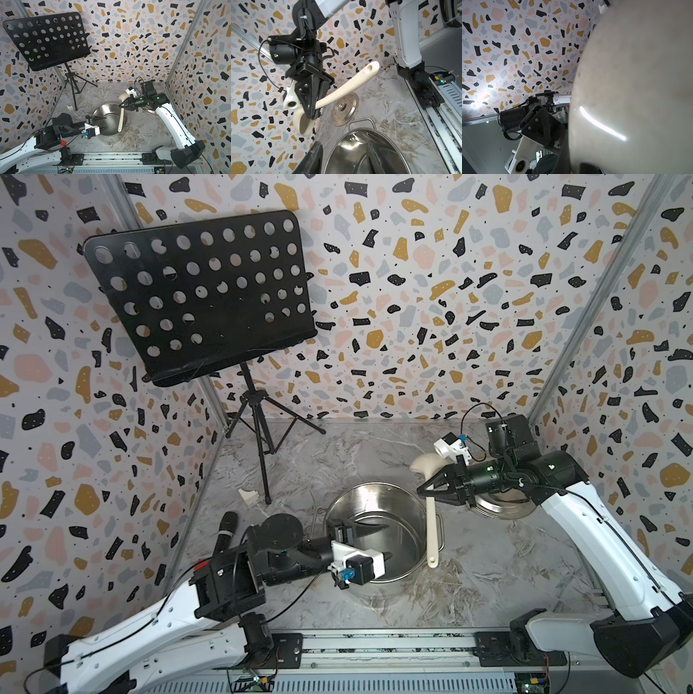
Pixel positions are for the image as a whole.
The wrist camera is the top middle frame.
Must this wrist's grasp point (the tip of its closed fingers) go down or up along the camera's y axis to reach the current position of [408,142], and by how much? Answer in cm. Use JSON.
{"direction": "down", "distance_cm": 13.4}

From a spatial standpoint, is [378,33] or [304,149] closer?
[378,33]

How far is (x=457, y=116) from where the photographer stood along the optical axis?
0.311 metres

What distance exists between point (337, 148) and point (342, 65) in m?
0.551

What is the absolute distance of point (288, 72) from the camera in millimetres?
197

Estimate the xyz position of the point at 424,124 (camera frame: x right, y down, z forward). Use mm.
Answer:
(283, 126, 351)

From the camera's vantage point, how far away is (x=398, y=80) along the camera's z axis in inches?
21.40

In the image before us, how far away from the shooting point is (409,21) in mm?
289

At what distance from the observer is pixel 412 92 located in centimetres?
44.8

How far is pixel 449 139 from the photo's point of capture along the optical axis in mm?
291

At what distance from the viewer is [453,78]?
1.254 feet

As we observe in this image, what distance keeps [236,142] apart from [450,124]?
0.900 meters

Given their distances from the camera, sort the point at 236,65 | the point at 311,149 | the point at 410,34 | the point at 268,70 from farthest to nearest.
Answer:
the point at 268,70 > the point at 236,65 > the point at 410,34 > the point at 311,149

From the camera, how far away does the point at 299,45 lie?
25.0 centimetres

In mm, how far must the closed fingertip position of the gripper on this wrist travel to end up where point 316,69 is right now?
156

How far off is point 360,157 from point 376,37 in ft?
2.022

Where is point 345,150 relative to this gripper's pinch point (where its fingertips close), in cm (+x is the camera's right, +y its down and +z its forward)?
(-0.2, 15.6, 24.4)

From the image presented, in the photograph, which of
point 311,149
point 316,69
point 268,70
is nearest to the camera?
point 311,149

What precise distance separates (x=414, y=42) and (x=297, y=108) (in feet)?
1.294

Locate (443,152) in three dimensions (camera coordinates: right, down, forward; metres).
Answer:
(0.285, 0.178, 0.283)

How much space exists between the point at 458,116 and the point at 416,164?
0.191 metres

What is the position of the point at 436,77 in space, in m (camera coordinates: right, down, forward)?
(0.385, -0.037, 0.423)

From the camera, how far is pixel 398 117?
42.5 centimetres

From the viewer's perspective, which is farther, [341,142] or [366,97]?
[366,97]

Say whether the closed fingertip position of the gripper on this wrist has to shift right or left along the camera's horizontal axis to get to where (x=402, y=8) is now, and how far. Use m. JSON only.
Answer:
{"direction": "right", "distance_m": 0.151}

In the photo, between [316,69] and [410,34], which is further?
[410,34]

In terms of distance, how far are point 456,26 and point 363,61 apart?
491 mm
